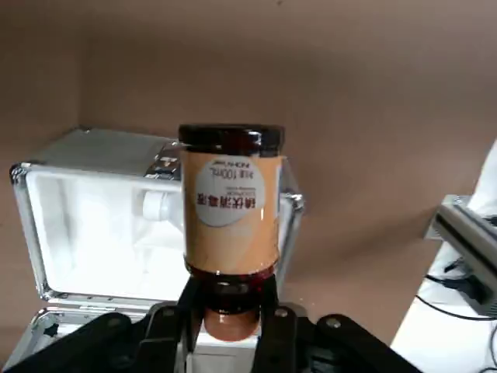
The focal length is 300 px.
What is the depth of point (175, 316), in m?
0.107
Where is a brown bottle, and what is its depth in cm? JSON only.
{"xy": [230, 161], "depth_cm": 10.8}
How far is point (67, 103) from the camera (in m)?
0.334
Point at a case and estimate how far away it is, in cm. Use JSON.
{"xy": [104, 256], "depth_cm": 32.1}
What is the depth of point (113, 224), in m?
0.305
